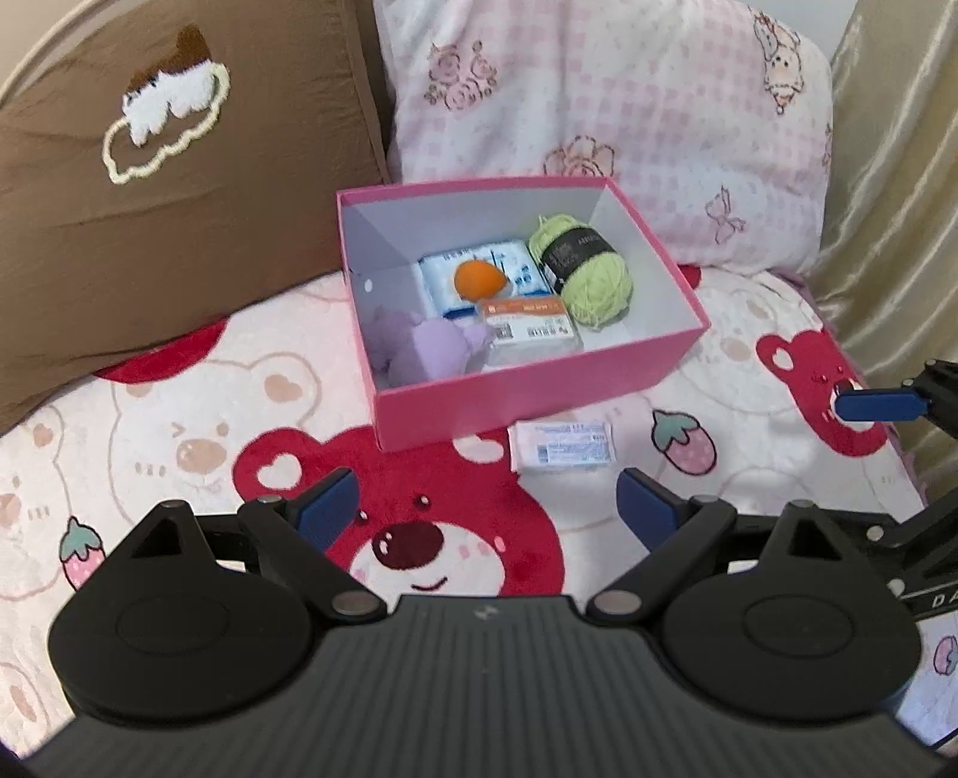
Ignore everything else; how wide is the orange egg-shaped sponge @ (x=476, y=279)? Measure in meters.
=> 0.043 m
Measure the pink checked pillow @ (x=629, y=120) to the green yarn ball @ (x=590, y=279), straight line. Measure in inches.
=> 7.7 in
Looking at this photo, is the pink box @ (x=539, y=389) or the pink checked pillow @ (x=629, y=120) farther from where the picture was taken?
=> the pink checked pillow
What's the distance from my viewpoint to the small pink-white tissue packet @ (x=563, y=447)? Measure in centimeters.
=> 36.7 cm
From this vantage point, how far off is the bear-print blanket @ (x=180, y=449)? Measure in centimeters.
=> 32.5 cm
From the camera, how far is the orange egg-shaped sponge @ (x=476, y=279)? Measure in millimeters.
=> 408 mm
